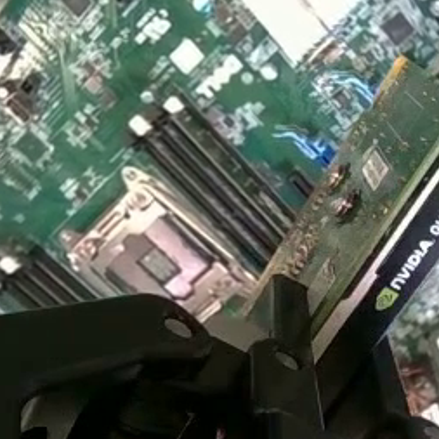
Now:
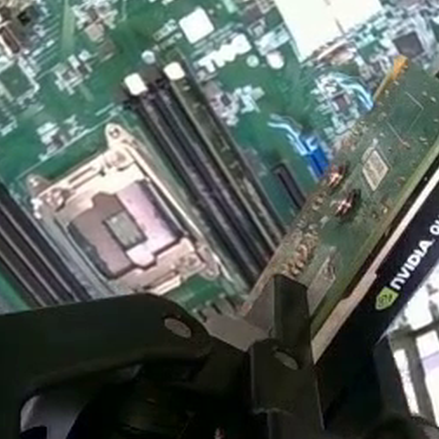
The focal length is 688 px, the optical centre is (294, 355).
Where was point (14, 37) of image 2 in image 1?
[22, 106]
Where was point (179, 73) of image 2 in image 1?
[179, 106]
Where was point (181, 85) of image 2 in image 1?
[182, 117]
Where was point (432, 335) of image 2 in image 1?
out of view
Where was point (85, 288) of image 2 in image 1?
hidden
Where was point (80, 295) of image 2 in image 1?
hidden
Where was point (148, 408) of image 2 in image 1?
on the gripper
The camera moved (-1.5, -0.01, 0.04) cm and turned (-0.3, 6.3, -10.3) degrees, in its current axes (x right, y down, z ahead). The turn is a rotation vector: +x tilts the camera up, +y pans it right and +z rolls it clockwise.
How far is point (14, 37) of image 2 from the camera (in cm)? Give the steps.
In image 1: (22, 106)
Lens distortion: too large to triangulate
Depth by eye ≈ 33.9 cm
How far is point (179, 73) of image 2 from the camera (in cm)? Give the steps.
In image 1: (179, 106)
Lens distortion: small
Corrected for the turn = (179, 106) rotated by (0.3, -6.3, 10.3) degrees = (148, 73)
Disparity in x = 148 - 179 = -31 px
Pixels from centre = 148 - 294 = -146 px
Depth = (focal length * move right - pixels from centre * move ahead) / disparity = (688 * (-1.5) - (-146) * 0.04) / (-31) = (-1032 - (-5.84)) / (-31) = -1026.16 / (-31) = 33.1 cm
